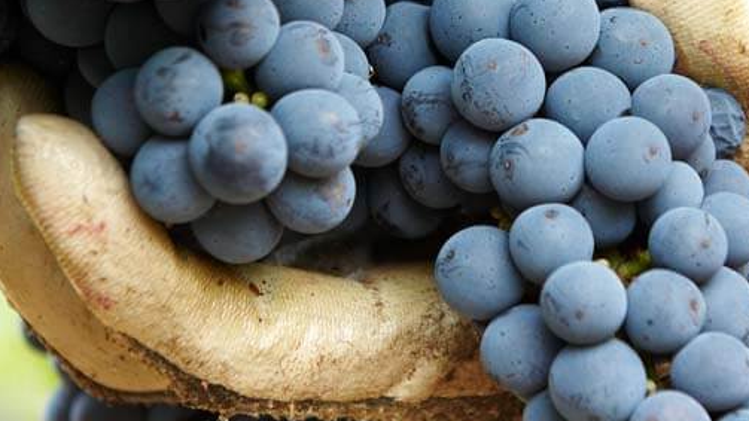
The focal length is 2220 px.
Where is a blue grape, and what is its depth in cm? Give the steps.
Location: (597, 386)
Edge pixels: (551, 394), (645, 374)
Apparent size = √((645 − 551)² + (394 − 374)²) = 96 px
Physical size ≈ 1.4 cm
Distance = focal length × physical size / apparent size = 2220 × 1.4 / 96 = 32.4 cm
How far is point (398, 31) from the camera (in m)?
0.359
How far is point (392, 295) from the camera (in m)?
0.367
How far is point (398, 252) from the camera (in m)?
0.382
